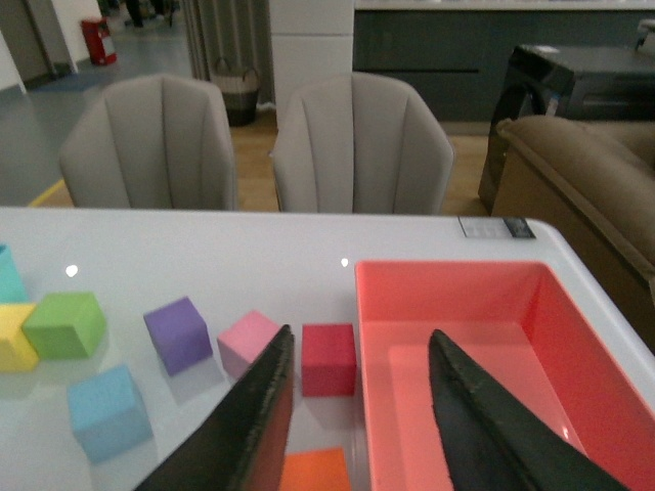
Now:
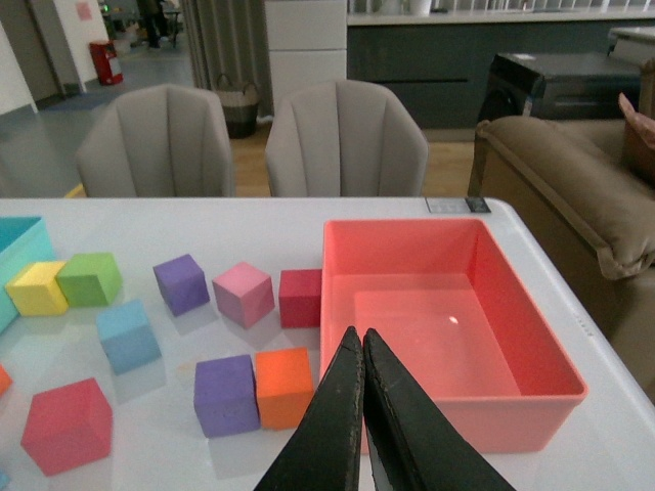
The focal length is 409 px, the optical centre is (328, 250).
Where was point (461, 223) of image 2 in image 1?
[521, 266]
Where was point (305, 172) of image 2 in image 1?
[316, 176]
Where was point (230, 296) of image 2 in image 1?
[240, 359]
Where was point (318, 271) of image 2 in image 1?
[349, 326]
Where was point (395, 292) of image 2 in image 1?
hidden
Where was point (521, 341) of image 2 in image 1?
[615, 438]
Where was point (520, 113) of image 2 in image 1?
[544, 111]
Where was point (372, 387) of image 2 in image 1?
on the gripper
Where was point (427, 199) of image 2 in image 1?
[460, 220]
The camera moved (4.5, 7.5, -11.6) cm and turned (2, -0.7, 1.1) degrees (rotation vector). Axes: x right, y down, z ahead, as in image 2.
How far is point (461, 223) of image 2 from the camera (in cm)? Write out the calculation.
Same point in image 1: (521, 266)
Lens distortion: small
Without the rotation = (521, 266) rotated by (-2, 0.7, -1.1) degrees = (528, 277)
Parallax in x = 528 - 461 = 67 px
Pixels from centre = 528 - 328 = 200 px
Depth = (focal length · move right - pixels from centre · move ahead) / parallax = (409 · 4.5 - 200 · (-11.6)) / 67 = (1840.5 - (-2320)) / 67 = 4160.5 / 67 = 62.1 cm
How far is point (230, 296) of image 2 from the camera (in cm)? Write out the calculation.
Same point in image 1: (240, 359)
Lens distortion: small
Without the rotation = (240, 359) rotated by (-2, 0.7, -1.1) degrees = (247, 376)
Parallax in y = 376 - 296 = 80 px
Pixels from centre = 376 - 250 = 126 px
Depth = (focal length · move down - pixels from centre · move ahead) / parallax = (409 · 7.5 - 126 · (-11.6)) / 80 = (3067.5 - (-1461.6)) / 80 = 4529.1 / 80 = 56.6 cm
